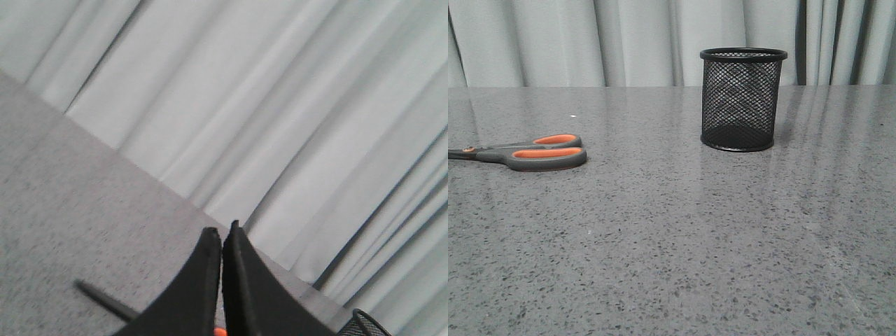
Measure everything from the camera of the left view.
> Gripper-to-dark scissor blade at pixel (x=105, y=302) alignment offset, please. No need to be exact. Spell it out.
Left: ninety-eight millimetres, then down: one hundred forty-eight millimetres
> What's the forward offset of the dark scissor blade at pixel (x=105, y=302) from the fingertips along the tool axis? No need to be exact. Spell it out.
One hundred thirty-five millimetres
